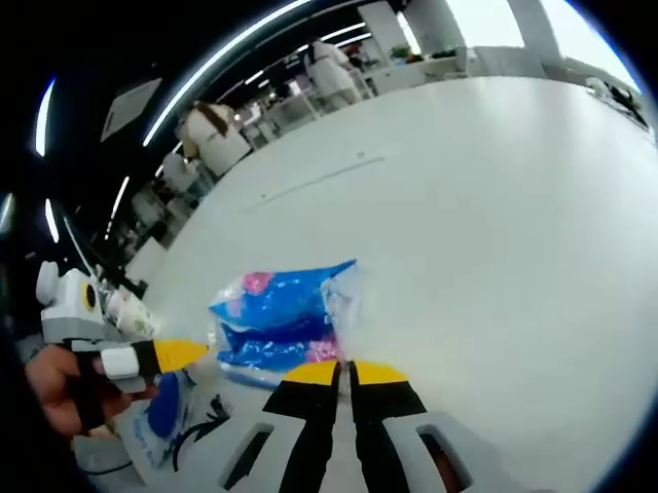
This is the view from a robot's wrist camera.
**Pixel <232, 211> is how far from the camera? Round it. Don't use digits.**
seventeen inches

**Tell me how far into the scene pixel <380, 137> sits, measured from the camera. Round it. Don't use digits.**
thirteen inches

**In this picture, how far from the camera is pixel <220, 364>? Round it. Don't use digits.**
seven inches

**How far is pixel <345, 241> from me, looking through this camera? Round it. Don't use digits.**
eight inches

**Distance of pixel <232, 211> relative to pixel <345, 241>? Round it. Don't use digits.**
fourteen inches

